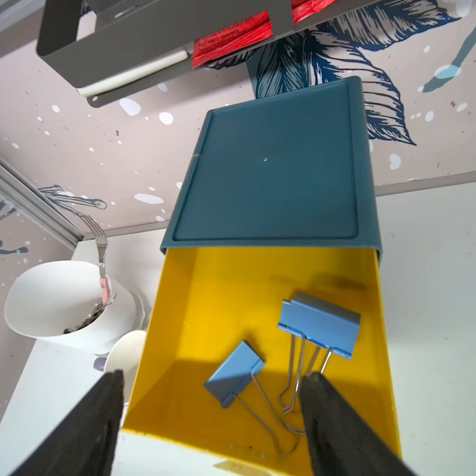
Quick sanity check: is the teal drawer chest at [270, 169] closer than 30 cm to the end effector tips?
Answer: yep
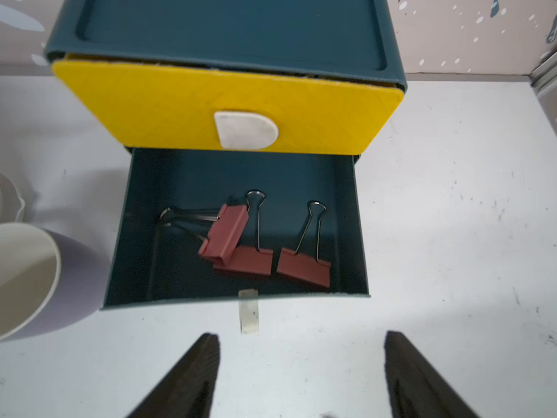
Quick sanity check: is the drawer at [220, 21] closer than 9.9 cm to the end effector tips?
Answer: nope
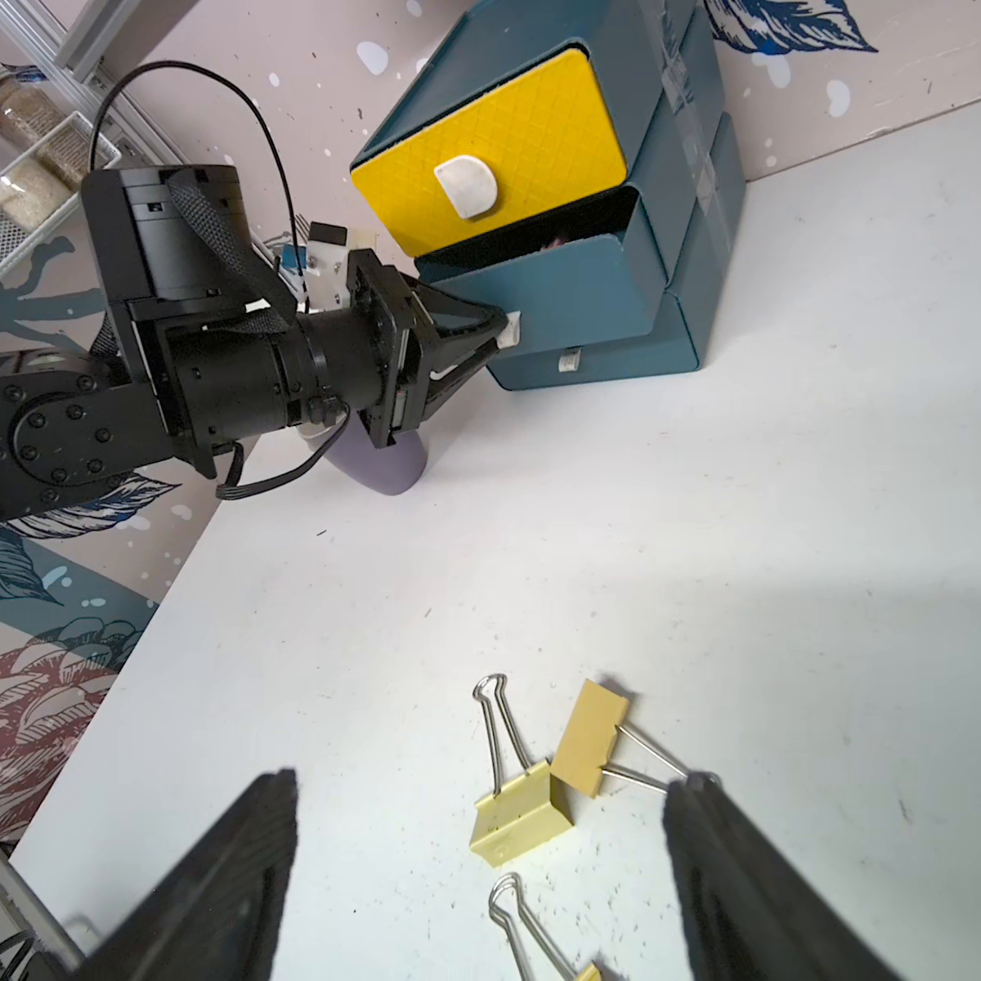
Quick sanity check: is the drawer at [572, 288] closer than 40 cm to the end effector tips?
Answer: yep
